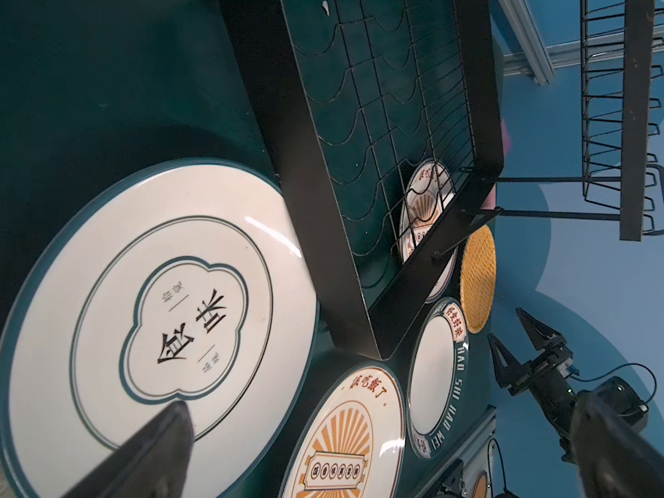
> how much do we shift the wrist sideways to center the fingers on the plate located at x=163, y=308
left 12.8 cm
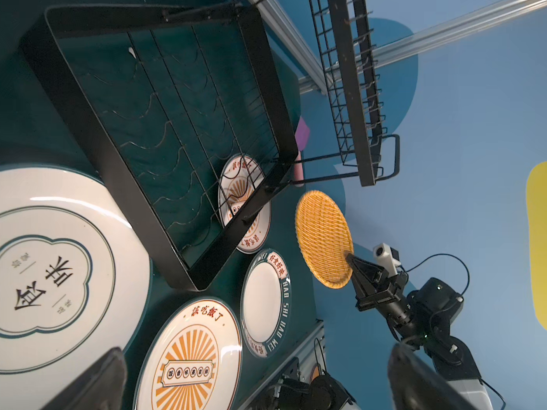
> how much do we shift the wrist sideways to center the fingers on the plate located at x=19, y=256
left 20.1 cm
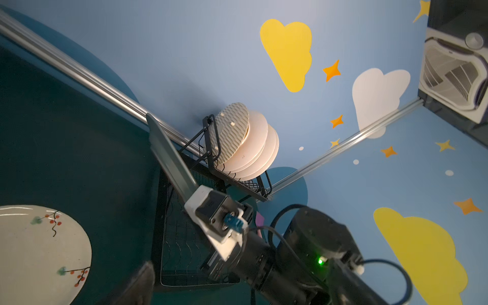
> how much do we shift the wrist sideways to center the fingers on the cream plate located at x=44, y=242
left 34.8 cm
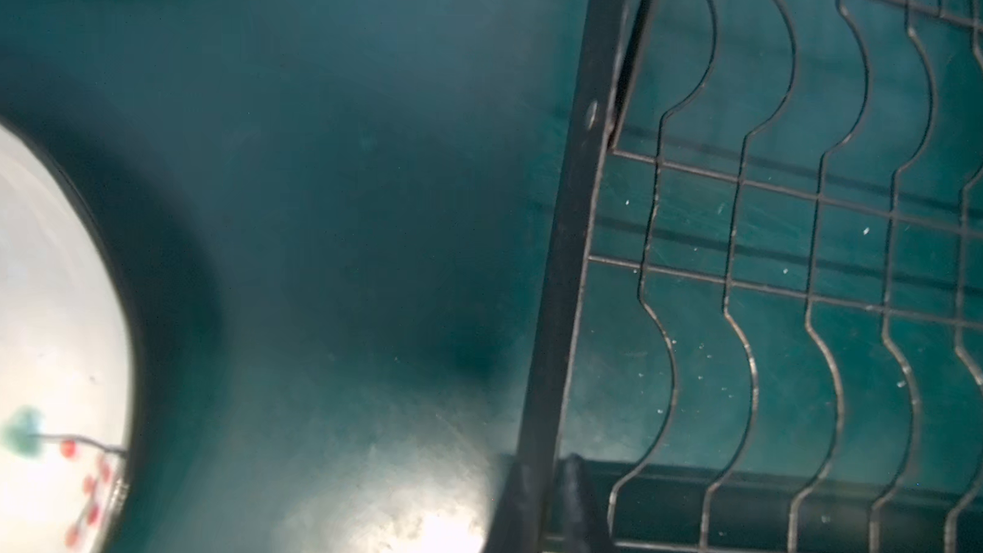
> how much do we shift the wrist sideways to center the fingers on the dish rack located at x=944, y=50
right 18.8 cm
